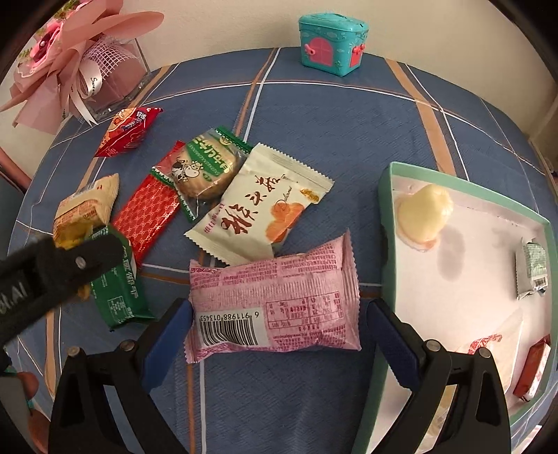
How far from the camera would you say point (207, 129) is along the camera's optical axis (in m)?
0.193

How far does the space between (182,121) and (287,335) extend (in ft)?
0.802

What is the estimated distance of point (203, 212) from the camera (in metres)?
0.146

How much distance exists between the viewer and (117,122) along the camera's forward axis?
0.515 ft

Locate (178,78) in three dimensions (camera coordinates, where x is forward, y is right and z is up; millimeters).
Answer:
(258, -169, 275)

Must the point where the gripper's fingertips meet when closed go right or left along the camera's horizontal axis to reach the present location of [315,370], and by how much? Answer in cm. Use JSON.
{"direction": "right", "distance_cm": 2.3}

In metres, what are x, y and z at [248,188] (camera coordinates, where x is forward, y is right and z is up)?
(0.143, -0.021, 0.035)

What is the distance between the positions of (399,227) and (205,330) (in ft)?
0.485

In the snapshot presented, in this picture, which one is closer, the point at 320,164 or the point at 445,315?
the point at 445,315

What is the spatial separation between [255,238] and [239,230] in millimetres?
12

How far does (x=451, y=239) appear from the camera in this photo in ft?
0.447

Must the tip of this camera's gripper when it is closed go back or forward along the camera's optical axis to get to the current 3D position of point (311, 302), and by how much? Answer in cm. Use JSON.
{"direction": "back", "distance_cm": 3.0}

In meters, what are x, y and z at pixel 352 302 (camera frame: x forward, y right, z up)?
(0.100, 0.037, -0.031)

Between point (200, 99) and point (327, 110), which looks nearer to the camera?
point (327, 110)

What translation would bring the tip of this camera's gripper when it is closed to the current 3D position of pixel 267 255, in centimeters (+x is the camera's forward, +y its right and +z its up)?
(0.4, -0.8, 2.7)

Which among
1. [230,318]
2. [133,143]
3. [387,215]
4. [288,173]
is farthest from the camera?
[133,143]

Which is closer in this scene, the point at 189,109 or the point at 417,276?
the point at 417,276

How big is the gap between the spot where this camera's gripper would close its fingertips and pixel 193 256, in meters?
0.072

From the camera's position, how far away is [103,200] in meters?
0.152

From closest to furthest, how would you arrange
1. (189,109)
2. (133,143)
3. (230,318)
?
(230,318), (133,143), (189,109)

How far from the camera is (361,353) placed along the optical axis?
0.389 ft

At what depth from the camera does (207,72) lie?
250mm

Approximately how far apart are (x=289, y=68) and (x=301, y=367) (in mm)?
344

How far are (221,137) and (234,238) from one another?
0.088 metres

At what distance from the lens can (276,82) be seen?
21.6 cm

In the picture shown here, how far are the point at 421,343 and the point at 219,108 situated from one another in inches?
10.53

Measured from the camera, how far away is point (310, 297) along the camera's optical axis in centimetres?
10.0
